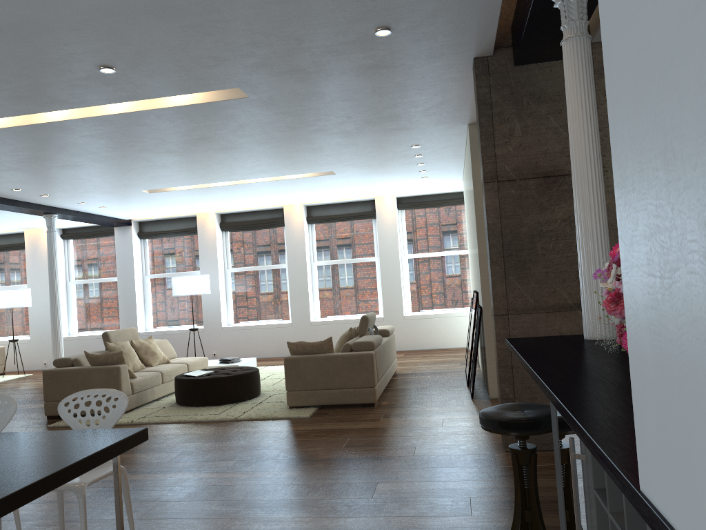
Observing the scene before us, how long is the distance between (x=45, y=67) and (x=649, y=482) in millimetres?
4549

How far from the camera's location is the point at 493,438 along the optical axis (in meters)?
4.99

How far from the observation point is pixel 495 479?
3.99m

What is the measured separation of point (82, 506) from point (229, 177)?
20.7ft

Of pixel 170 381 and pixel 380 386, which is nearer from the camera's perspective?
pixel 380 386

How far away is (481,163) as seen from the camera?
472cm

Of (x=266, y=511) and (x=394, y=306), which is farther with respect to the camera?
(x=394, y=306)

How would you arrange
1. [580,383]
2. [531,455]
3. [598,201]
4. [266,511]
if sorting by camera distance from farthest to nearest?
[266,511] → [598,201] → [531,455] → [580,383]

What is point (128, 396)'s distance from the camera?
23.7 ft

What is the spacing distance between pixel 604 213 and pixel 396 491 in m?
2.11

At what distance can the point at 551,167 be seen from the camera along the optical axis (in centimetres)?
457

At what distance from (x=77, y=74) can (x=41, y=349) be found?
33.6ft

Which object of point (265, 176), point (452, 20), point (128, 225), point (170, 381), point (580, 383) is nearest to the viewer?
point (580, 383)

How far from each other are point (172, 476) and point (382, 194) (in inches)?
306

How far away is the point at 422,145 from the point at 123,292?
7906 millimetres

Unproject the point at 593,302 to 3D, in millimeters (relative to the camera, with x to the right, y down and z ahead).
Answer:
(1308, 204, 3318)

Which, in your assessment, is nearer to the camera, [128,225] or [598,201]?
[598,201]

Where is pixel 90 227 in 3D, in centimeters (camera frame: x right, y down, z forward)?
(-566, -81, 1319)

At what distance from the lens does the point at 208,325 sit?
12405mm

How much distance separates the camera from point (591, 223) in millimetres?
3324

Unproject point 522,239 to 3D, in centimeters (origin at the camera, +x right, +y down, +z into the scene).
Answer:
(127, -19, 460)

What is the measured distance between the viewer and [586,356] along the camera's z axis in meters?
2.72

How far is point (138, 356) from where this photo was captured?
8593 mm
